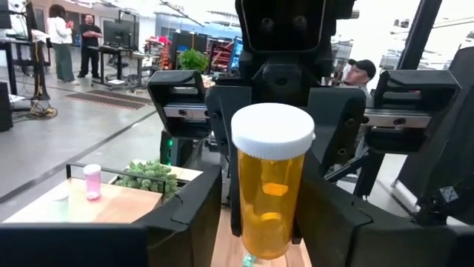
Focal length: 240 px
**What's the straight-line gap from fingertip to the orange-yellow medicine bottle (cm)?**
3.8 cm

